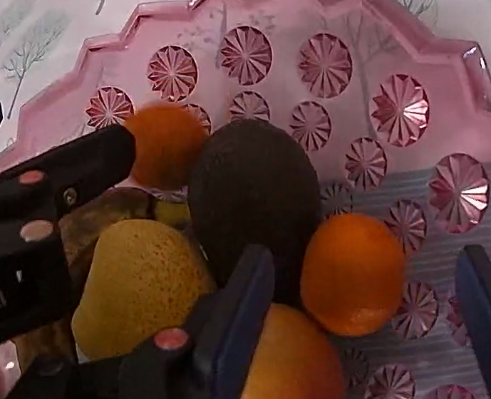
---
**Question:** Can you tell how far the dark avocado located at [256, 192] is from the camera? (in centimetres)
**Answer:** 16.6 cm

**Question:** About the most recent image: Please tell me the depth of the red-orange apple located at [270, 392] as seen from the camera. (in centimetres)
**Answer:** 12.6 cm

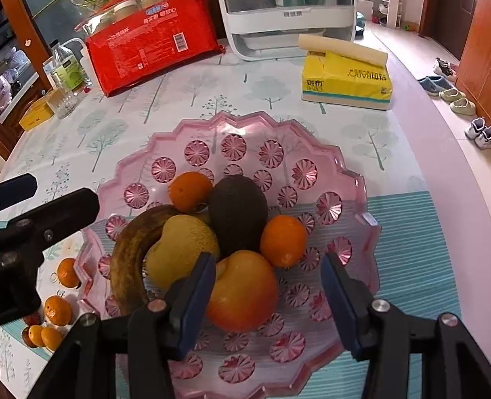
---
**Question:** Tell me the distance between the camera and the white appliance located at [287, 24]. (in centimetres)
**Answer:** 34.9 cm

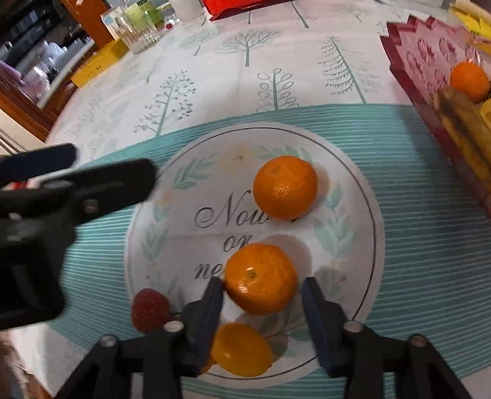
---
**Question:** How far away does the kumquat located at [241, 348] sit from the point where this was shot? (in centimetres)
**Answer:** 10.0 cm

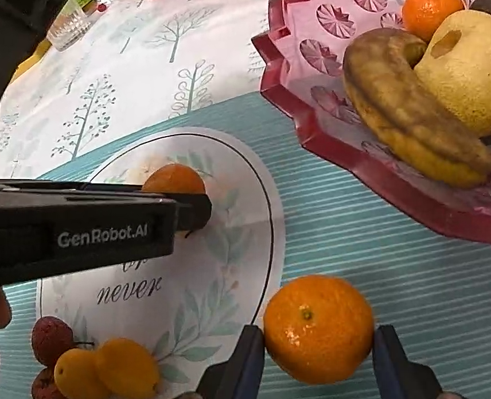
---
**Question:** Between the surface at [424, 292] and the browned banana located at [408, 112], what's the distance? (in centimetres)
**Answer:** 8.3 cm

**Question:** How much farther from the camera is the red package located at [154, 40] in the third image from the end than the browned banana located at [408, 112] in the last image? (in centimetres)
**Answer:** 29.8 cm

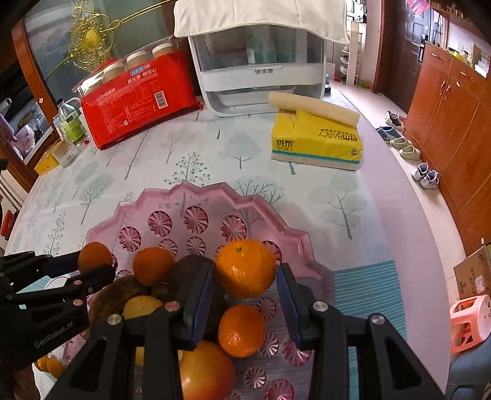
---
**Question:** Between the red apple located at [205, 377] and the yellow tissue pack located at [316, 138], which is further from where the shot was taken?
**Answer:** The yellow tissue pack

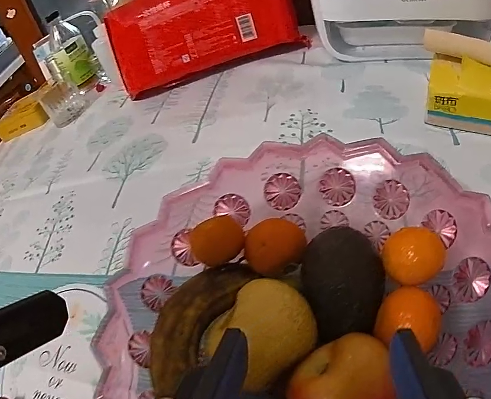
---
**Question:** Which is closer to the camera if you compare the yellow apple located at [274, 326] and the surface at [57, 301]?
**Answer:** The surface at [57, 301]

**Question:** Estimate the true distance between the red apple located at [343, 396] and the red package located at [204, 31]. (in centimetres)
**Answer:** 51.1 cm

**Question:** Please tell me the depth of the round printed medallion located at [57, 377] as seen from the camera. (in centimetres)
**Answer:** 28.7 cm

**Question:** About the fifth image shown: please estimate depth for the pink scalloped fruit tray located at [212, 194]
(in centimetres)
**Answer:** 19.1 cm

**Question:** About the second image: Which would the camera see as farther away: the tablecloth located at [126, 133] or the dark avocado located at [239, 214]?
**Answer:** The tablecloth

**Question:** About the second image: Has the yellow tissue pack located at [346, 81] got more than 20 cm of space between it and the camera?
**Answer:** Yes

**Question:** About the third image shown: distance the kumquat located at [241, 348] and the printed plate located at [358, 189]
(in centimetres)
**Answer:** 12.4 cm

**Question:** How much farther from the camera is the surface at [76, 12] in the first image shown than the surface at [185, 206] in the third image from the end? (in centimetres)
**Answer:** 21.5 cm

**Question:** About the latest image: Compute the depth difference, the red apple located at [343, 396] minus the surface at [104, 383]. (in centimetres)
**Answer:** -4.1 cm

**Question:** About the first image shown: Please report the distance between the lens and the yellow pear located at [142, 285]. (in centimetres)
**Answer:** 15.8 cm

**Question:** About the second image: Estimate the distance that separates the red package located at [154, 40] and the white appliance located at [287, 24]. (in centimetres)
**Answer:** 28.1 cm

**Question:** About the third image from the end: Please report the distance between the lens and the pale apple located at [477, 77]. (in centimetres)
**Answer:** 12.6 cm

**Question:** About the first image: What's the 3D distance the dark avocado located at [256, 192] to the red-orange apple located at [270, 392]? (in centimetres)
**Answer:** 7.4 cm

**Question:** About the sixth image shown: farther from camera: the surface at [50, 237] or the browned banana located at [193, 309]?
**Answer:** The surface at [50, 237]

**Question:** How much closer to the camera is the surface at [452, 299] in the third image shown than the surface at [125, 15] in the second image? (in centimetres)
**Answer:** 28.8 cm

